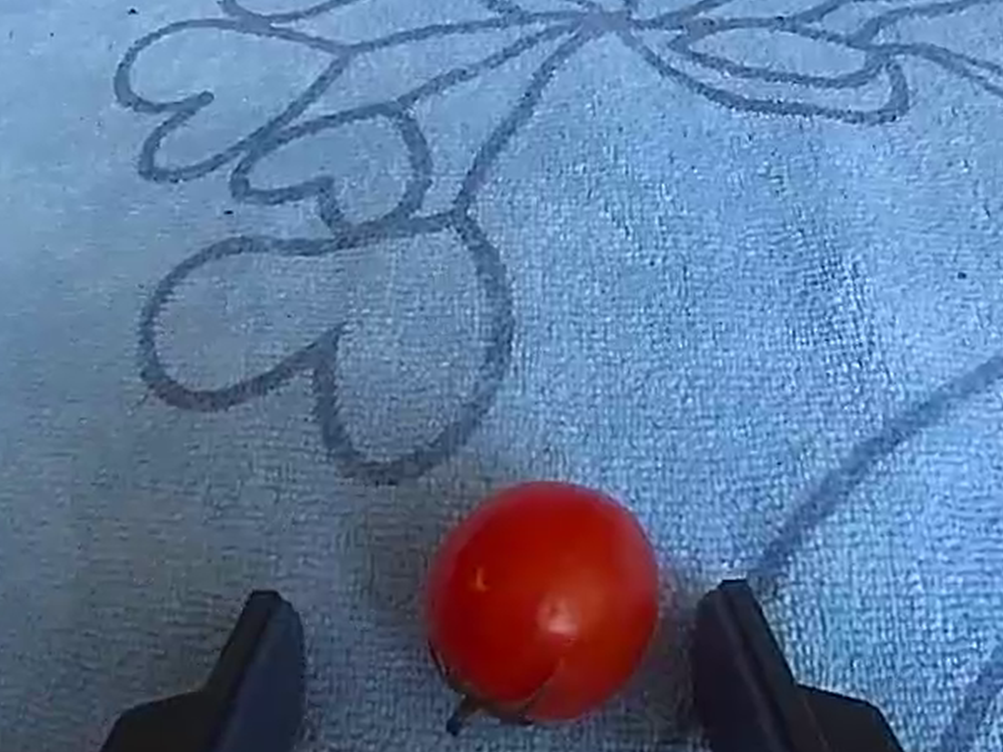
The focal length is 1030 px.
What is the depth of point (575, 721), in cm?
11.7
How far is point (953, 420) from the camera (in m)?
0.14
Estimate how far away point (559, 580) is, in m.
0.11
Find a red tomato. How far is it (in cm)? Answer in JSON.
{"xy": [540, 594], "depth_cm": 10.8}
